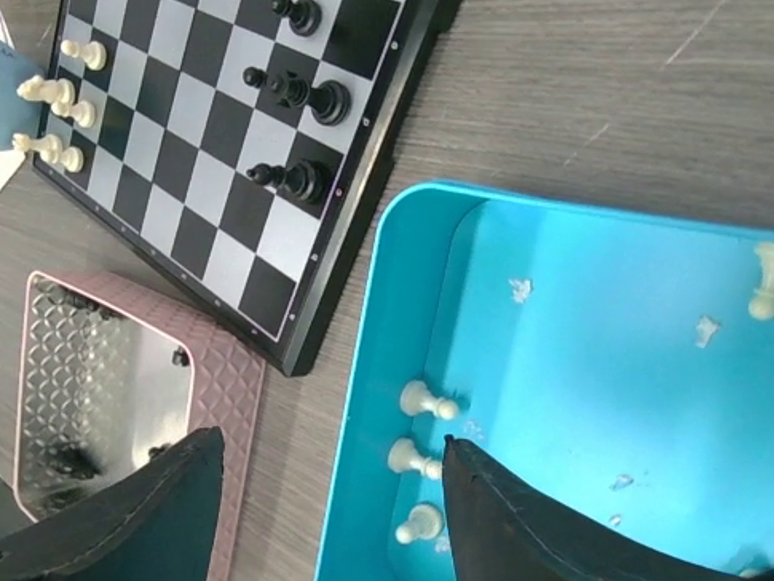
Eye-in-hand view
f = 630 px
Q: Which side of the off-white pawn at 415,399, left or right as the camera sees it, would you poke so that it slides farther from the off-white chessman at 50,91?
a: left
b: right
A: a
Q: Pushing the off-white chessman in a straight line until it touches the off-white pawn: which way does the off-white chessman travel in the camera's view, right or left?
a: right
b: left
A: a
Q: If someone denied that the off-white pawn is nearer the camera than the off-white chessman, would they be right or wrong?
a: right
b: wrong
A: b
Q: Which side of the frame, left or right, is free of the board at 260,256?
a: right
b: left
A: a
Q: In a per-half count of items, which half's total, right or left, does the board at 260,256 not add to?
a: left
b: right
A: b
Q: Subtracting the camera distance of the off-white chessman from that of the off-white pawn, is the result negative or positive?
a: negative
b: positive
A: a
